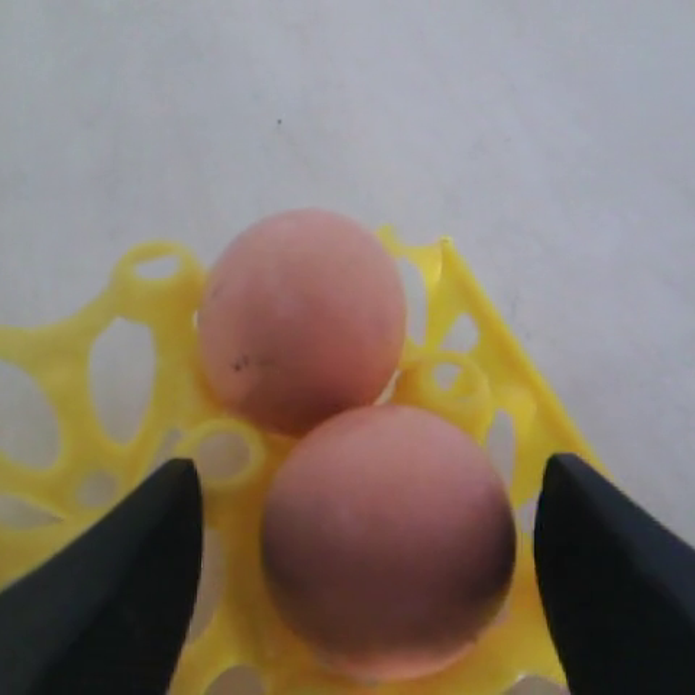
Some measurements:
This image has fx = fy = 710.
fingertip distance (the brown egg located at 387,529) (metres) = 0.016
